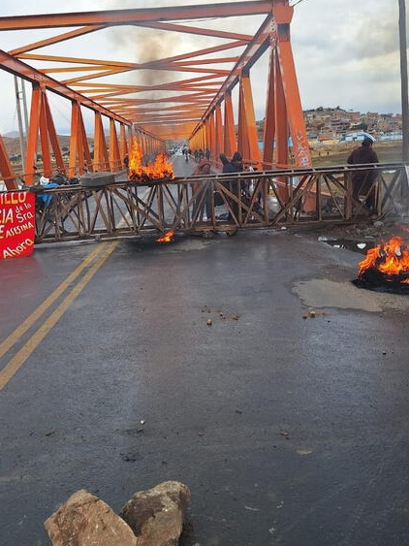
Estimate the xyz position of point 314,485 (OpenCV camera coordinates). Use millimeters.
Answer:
(614, 1190, 2980)

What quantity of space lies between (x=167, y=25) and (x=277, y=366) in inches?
502

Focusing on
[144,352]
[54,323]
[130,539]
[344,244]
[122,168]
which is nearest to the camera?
[130,539]

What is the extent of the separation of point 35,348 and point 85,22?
11892 millimetres

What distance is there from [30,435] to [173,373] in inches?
54.2

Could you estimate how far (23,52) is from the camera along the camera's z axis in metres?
15.1

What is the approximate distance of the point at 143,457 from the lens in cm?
329

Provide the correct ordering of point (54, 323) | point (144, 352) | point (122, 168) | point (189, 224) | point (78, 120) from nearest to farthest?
point (144, 352)
point (54, 323)
point (189, 224)
point (78, 120)
point (122, 168)

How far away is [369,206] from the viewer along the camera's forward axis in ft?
41.4

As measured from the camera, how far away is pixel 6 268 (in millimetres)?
9822

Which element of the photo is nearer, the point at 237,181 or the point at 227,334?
the point at 227,334

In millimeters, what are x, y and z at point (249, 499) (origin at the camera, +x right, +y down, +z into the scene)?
(242, 1235, 2877)

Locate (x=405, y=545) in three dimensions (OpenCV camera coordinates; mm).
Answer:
(935, 1270, 2514)

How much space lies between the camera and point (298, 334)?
18.0ft

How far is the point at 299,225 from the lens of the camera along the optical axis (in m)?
12.6

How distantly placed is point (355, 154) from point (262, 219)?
9.68ft

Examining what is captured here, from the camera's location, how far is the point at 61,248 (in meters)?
11.5

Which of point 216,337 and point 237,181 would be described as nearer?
point 216,337

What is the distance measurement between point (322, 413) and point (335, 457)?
0.57 meters

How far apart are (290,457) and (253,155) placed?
58.8 feet

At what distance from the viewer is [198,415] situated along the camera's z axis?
3.82 metres

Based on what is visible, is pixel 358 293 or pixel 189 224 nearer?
pixel 358 293

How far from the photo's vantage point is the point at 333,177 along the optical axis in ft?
39.6
